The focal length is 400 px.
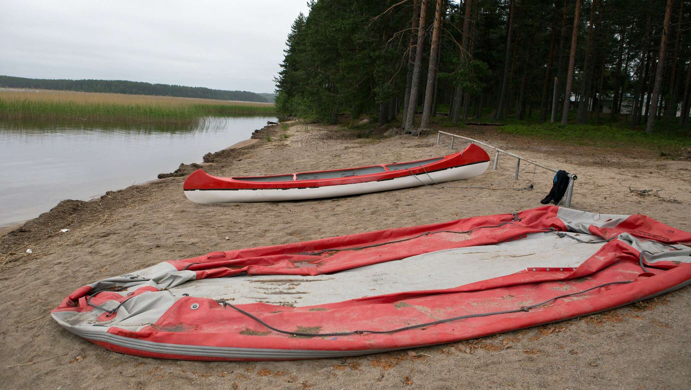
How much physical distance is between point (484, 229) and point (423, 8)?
1237 cm

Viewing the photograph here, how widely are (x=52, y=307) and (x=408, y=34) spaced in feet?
57.2

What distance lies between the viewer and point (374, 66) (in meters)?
18.1

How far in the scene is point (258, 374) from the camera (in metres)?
2.69

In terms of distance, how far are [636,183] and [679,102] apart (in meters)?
27.8

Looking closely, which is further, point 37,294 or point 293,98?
point 293,98

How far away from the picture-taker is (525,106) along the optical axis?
102 ft

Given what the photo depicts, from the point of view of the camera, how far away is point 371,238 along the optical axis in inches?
201

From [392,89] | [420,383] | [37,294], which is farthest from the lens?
[392,89]

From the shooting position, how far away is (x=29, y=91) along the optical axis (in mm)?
68438

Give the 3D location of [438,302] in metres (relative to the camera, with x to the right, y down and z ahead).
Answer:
(0.77, 0.89, 3.31)

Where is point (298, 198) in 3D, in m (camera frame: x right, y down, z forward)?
(-0.95, 0.07, 8.09)

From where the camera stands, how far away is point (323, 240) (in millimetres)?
4988

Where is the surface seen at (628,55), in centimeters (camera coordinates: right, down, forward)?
(1666, -823, 2364)

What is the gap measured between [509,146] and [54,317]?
1303cm

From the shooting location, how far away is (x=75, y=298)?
11.6ft

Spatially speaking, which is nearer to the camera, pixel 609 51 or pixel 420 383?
pixel 420 383

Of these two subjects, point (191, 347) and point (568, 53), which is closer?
point (191, 347)

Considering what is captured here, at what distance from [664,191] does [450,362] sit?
6.94 meters

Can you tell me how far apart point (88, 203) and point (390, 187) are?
6.39m

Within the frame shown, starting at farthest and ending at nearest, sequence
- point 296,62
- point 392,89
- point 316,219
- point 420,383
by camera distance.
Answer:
1. point 296,62
2. point 392,89
3. point 316,219
4. point 420,383

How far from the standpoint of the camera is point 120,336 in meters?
2.96

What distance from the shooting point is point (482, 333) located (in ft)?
9.44
